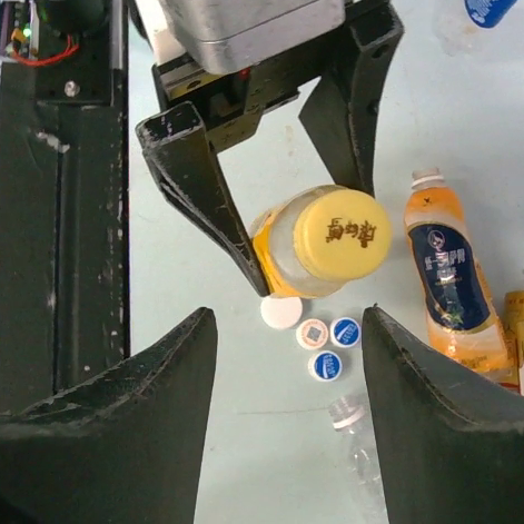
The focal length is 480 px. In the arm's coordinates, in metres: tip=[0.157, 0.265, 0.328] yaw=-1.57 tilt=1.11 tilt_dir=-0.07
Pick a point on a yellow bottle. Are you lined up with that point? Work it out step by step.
Yellow bottle: pixel (319, 235)
Going straight down, the gripper lands at: (244, 349)
Offset right in the image ≈ 0.010 m
Offset up in the image ≈ 0.025 m
Image right, in the arm's axes = (cos(yaw), sin(yaw)) = (cos(-1.57), sin(-1.57)) = (0.001, -1.000)
Image up, in the arm's axes = (-sin(yaw), cos(yaw)) = (1.000, 0.001)
Move = offset right × image right + offset up × image up = 0.010 × (0.001, -1.000) + 0.025 × (1.000, 0.001) = (0.025, -0.010) m
Target = tip + move = (0.157, 0.265) + (0.025, -0.010) = (0.182, 0.255) m
Distance to move = √(0.025² + (-0.010)²) = 0.027 m
Lined up (within 0.02 m)? 0.027 ≥ 0.02, so no
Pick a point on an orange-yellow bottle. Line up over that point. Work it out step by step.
Orange-yellow bottle: pixel (464, 328)
Going straight down, the gripper lands at: (244, 349)
Offset right in the image ≈ 0.198 m
Offset up in the image ≈ 0.017 m
Image right, in the arm's axes = (cos(yaw), sin(yaw)) = (cos(-1.57), sin(-1.57)) = (0.001, -1.000)
Image up, in the arm's axes = (-sin(yaw), cos(yaw)) = (1.000, 0.001)
Move = offset right × image right + offset up × image up = 0.198 × (0.001, -1.000) + 0.017 × (1.000, 0.001) = (0.017, -0.198) m
Target = tip + move = (0.157, 0.265) + (0.017, -0.198) = (0.174, 0.067) m
Distance to move = √(0.017² + (-0.198)²) = 0.199 m
Already lined up (within 0.02 m)? 0.199 ≥ 0.02, so no
